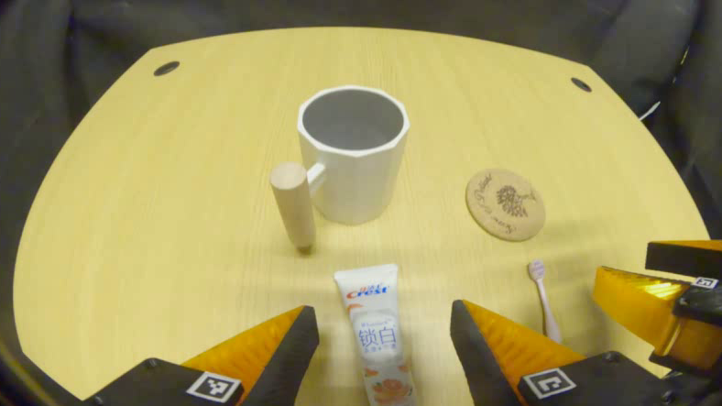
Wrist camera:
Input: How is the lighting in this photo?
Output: Bright, slightly washed out
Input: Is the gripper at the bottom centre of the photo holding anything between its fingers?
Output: No, it doesn't appear to be gripping anything
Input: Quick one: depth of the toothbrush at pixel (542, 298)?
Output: Around 0.227 m.
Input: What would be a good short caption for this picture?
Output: Gripper above a table with a mug and toiletries
